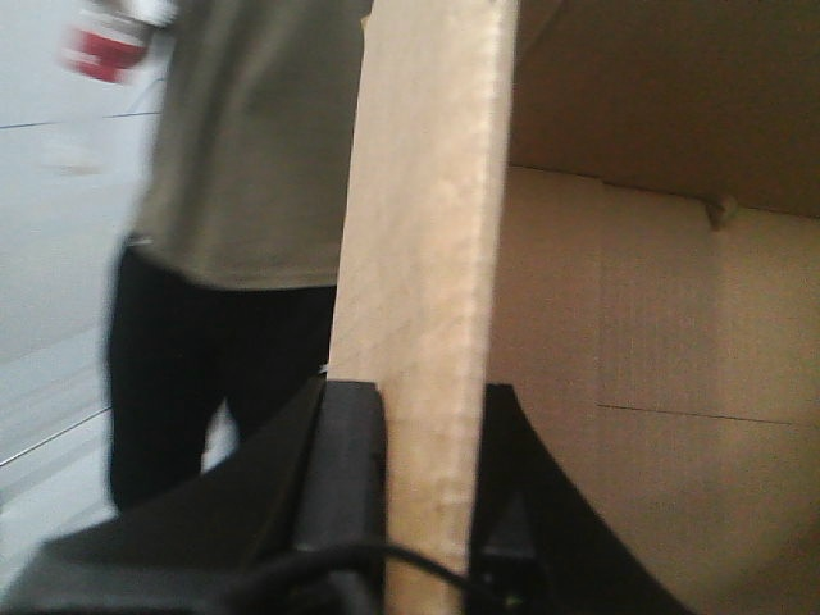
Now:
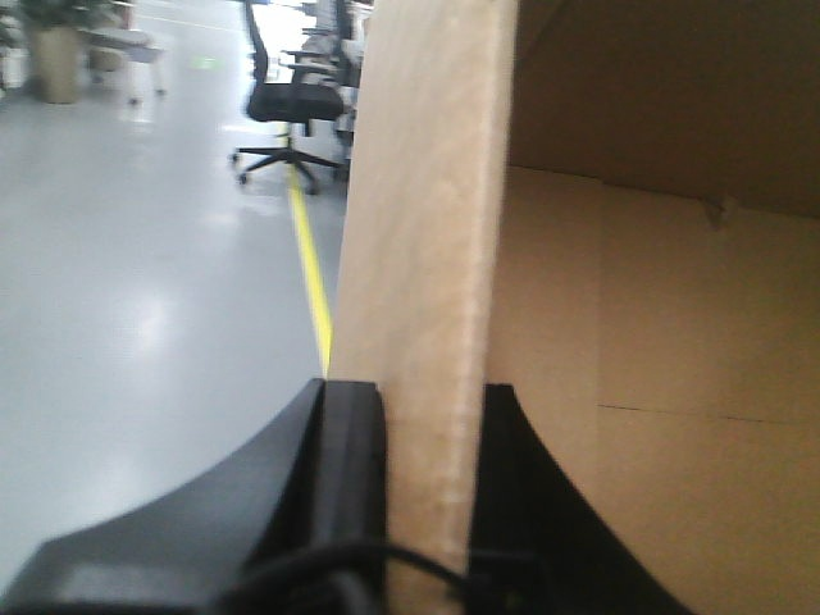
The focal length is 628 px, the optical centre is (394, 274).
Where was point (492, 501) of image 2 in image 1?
on the gripper
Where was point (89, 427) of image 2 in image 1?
[88, 427]
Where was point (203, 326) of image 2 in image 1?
hidden
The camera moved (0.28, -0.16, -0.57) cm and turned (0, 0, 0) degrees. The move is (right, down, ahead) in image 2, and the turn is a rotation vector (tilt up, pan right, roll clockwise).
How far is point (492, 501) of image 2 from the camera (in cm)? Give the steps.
Match in image 1: it moves with the camera, so can't triangulate
Depth by eye ≈ 8.2 cm
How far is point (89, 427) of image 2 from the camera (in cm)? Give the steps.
Match in image 1: (88, 427)
Lens distortion: small
Corrected for the turn = (88, 427) rotated by (0, 0, 0) degrees = (88, 427)
Disparity in x = 88 - 89 = -1 px, too small to triangulate
Depth by eye ≈ 177.1 cm
